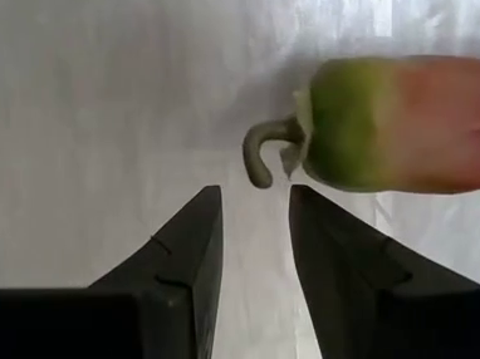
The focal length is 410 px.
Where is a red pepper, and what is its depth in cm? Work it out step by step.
Location: (464, 122)
Edge pixels: (428, 57), (430, 192)
Span in pixels = √((430 - 428)² + (192 - 57)²) = 135 px
Real span ≈ 3.5 cm
Distance = focal length × real span / span in pixels = 410 × 3.5 / 135 = 10.6 cm
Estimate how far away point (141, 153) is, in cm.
13.5
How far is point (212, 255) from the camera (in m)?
0.083
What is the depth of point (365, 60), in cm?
10.5
